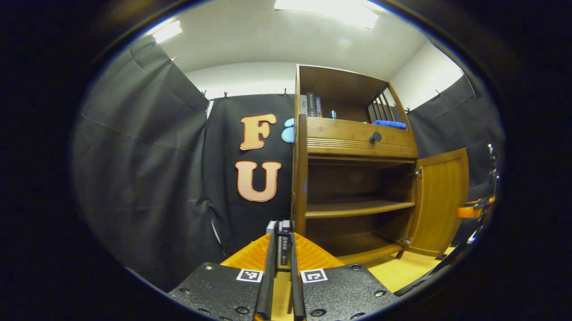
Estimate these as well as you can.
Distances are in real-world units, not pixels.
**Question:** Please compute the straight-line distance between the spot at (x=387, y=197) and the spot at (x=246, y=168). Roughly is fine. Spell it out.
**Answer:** ninety-three centimetres

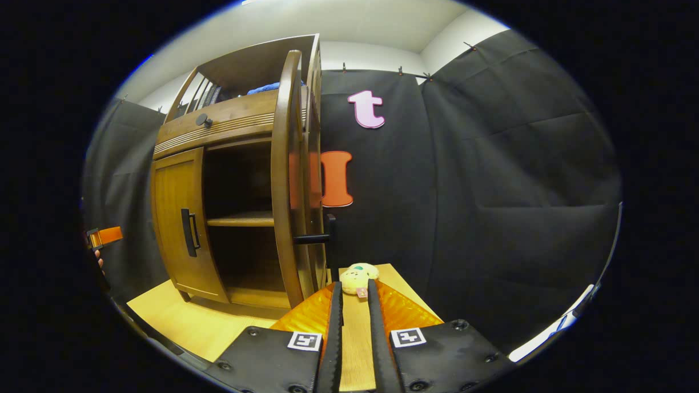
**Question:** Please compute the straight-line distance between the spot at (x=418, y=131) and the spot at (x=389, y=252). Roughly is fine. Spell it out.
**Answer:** eighty-one centimetres

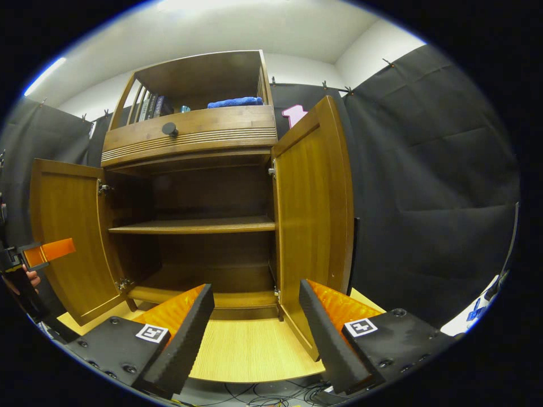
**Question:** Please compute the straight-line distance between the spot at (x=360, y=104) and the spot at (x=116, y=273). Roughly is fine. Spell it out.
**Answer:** one hundred seventy-one centimetres

